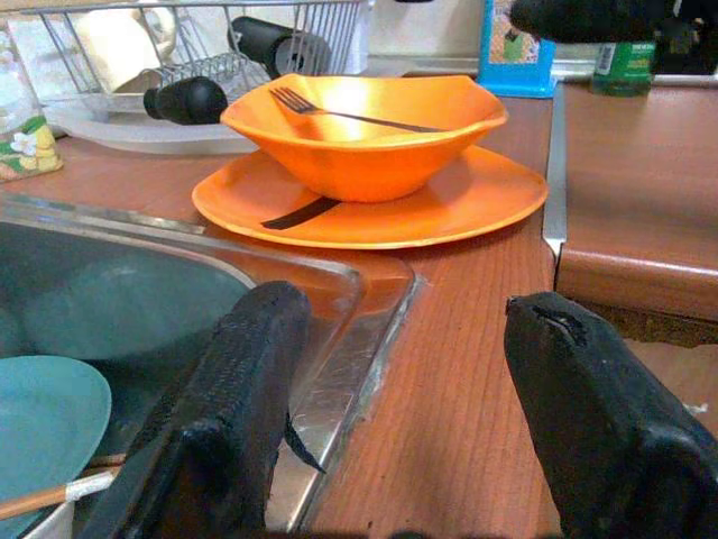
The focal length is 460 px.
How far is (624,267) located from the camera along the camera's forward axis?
0.265m

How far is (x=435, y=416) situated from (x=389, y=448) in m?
0.023

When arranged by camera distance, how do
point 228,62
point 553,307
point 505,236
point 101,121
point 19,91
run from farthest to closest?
point 228,62 → point 101,121 → point 19,91 → point 505,236 → point 553,307

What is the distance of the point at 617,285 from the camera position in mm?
272

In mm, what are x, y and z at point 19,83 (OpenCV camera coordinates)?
(-279, -157, 364)

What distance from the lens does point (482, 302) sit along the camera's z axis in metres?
0.228

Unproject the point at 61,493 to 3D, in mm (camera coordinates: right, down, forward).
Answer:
(-163, 118, 244)

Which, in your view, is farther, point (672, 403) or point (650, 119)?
point (650, 119)

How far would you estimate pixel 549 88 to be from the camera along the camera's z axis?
1.924 feet

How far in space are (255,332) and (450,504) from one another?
0.341ft

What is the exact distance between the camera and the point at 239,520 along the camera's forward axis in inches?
2.57

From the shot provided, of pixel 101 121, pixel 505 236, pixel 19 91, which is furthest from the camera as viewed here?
pixel 101 121

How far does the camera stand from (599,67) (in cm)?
58.3

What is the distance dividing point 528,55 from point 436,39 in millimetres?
219

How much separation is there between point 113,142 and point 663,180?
477 mm

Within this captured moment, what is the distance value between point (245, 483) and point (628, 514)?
53 mm

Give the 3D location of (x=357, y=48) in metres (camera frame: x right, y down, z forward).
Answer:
(-0.006, -0.314, 0.621)

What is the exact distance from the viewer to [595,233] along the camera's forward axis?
0.941 feet

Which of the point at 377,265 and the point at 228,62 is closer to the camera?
the point at 377,265

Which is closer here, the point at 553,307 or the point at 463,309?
the point at 553,307

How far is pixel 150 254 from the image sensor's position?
0.278m

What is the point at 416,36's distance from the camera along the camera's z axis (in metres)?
0.750

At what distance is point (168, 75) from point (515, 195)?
0.419 meters
